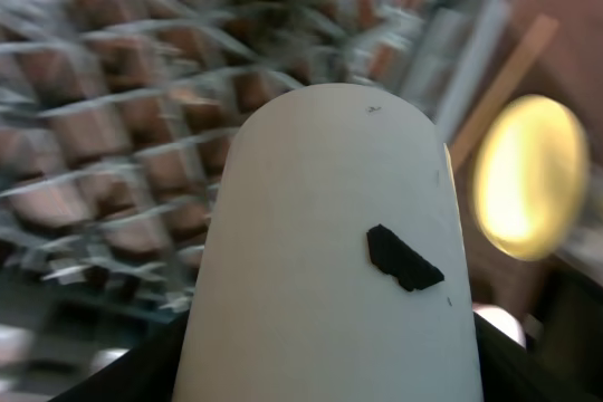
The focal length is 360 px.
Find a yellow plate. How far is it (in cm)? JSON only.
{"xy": [532, 161], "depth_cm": 43.8}
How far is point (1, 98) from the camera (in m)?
0.20
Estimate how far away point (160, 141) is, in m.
0.25
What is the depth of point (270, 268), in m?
0.07
